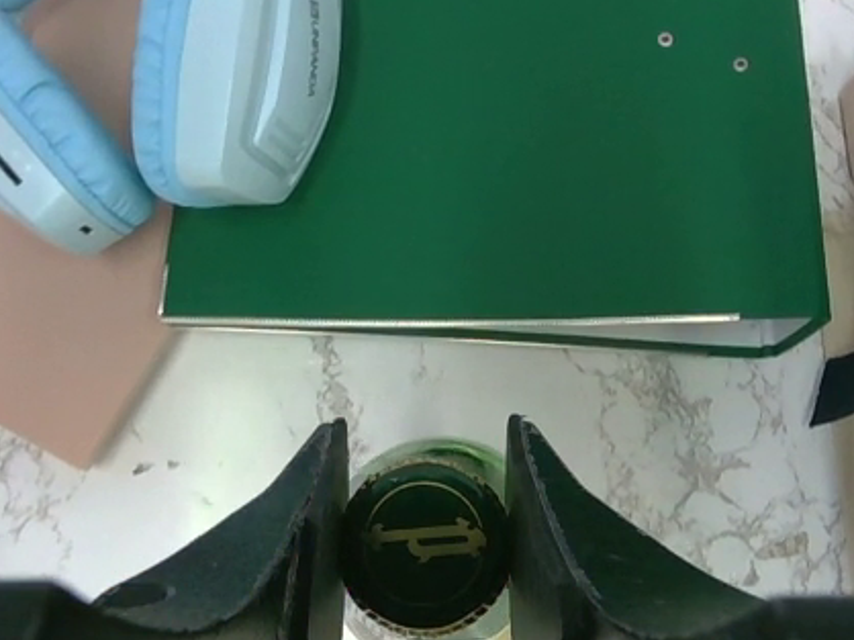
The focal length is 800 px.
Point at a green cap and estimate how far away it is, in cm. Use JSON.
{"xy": [425, 534], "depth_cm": 12.6}
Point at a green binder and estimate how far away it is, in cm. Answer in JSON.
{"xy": [566, 158], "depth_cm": 35.2}
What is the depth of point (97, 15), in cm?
40.9
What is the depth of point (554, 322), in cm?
33.9
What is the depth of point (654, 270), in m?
0.335
